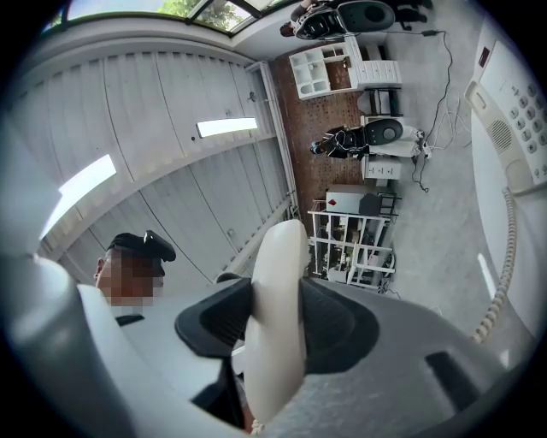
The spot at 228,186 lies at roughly 2223 mm from the camera.
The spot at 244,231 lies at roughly 2702 mm from the camera.
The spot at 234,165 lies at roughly 2275 mm from the camera.
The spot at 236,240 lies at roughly 2508 mm from the camera.
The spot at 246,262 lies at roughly 2788 mm from the camera.
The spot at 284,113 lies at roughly 2719 mm from the camera.
